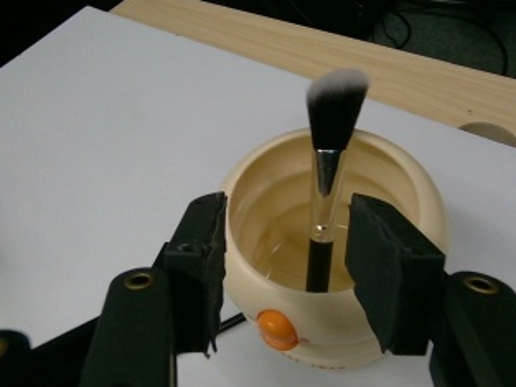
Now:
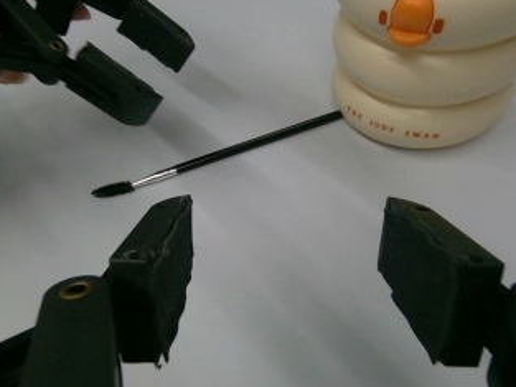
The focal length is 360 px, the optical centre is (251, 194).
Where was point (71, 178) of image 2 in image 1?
out of view
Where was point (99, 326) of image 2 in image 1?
on the gripper
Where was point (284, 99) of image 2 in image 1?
hidden
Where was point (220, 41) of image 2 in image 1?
[139, 198]
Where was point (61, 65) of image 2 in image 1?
moved
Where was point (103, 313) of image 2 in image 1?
on the gripper
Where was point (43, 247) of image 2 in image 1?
out of view
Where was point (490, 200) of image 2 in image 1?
out of view
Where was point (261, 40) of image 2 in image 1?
[180, 196]
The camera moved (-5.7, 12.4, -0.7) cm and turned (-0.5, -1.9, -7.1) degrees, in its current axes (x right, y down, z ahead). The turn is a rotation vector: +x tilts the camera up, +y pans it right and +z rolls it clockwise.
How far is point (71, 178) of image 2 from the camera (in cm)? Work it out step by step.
Same point in image 1: out of view, so can't triangulate
Depth ≈ 25.2 cm
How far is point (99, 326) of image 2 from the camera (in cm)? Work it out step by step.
Same point in image 1: it moves with the camera, so can't triangulate
Depth ≈ 5.7 cm
